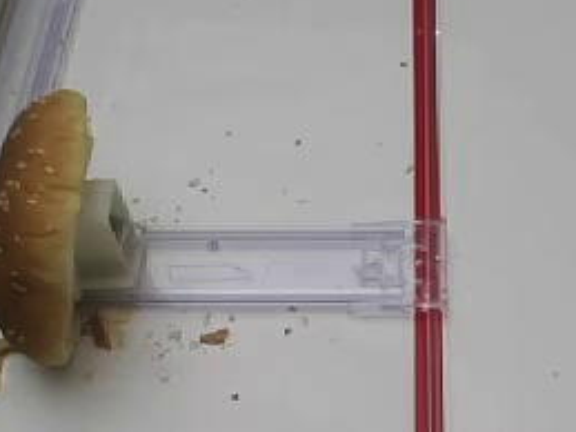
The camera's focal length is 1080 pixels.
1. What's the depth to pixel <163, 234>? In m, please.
0.429 meters from the camera.
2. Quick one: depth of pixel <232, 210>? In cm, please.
It's 43.4 centimeters away.
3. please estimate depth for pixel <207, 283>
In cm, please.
Depth: 41.3 centimeters.
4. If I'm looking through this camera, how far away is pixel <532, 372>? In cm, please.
37.7 centimeters or so.
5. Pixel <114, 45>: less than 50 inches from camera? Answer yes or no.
Yes
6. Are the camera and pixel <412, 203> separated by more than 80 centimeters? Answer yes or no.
No
